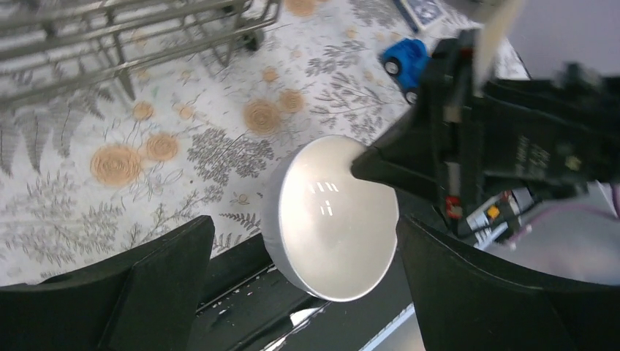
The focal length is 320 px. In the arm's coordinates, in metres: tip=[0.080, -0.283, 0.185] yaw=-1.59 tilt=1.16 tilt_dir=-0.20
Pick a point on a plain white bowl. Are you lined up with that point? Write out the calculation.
Plain white bowl: pixel (330, 211)
Where the gripper would land if lowered straight down: (276, 228)
Gap right in the image: about 0.060 m
Gap up in the image: about 0.020 m
Image right, in the arm's axes = (cos(yaw), sin(yaw)) = (cos(-1.59), sin(-1.59)) = (-0.019, -1.000)
Image up, in the arm's axes = (-sin(yaw), cos(yaw)) = (1.000, -0.019)
Move = gap right * image right + gap up * image up = 0.060 * (-0.019, -1.000) + 0.020 * (1.000, -0.019) = (0.019, -0.060) m
New position = tip + move = (0.080, -0.283) + (0.019, -0.060) = (0.099, -0.343) m
Distance to move = sqrt(0.019^2 + (-0.060)^2) = 0.063 m
Lined up (within 0.02 m)? 0.063 >= 0.02, so no
